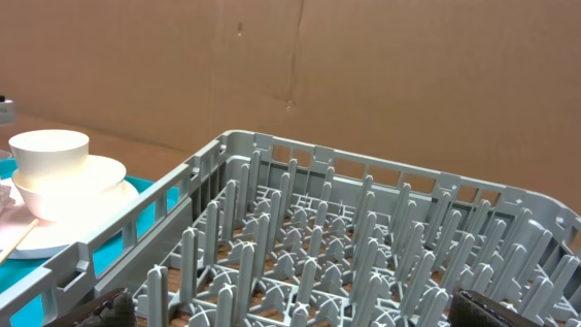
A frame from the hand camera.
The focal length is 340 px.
quick one: in the image, would the round white plate at (52, 235) go down or up to get to the white bowl at (52, 151)? Answer: up
Does the gripper have to shift right to be in line with the round white plate at (52, 235), which stays put? Reply YES or NO. Answer: NO.
If we want the gripper farther from the white bowl at (52, 151), do we nudge it right or left? Answer: right
Is 60 cm forward too far, in the sense that the gripper's fingertips would go past the white bowl at (52, 151)? Reply YES or NO. Answer: YES.
